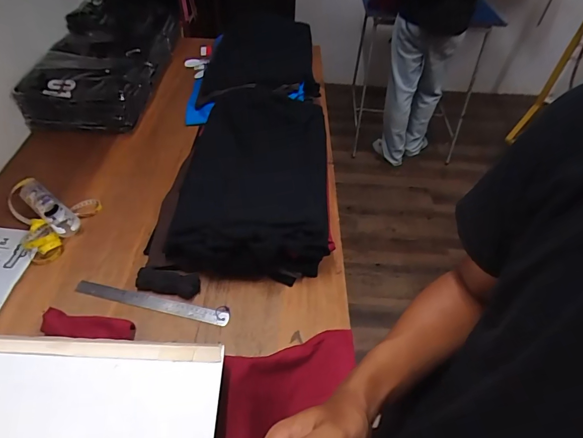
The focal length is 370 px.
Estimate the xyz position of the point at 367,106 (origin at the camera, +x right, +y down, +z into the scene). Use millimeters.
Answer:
(513, -755, 2524)

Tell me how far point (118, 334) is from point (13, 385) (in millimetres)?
213

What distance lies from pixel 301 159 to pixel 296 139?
109 mm

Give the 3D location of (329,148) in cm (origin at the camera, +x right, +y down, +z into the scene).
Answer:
(11.5, -21.5, 113.7)

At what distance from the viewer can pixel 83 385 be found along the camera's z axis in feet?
1.648

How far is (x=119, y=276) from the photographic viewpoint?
0.801 meters

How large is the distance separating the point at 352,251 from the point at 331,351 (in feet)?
4.002

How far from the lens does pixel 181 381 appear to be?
0.523 meters

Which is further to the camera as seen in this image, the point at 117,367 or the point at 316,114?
the point at 316,114

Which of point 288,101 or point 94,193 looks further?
point 288,101

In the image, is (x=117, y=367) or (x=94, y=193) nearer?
(x=117, y=367)

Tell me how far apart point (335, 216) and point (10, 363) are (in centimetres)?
69.1

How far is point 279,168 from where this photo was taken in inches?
50.83

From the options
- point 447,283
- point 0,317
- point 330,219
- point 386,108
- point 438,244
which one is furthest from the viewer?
point 386,108

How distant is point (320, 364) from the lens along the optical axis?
686 millimetres

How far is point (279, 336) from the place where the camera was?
73.9 centimetres

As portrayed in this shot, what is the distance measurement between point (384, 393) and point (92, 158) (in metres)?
0.994

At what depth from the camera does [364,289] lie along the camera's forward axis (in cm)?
174.4

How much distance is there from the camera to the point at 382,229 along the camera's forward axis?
2.018 m

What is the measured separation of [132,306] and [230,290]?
0.198m

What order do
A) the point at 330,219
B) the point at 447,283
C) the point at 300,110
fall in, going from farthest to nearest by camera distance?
the point at 300,110
the point at 330,219
the point at 447,283

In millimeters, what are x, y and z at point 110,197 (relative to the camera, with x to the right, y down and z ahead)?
(-474, -57, 981)

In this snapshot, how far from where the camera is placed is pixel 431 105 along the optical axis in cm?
232.8
